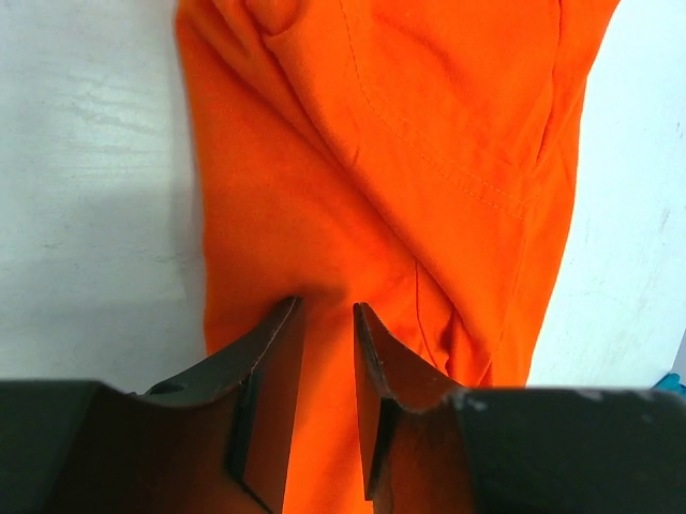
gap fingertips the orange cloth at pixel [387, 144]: 0.060 meters
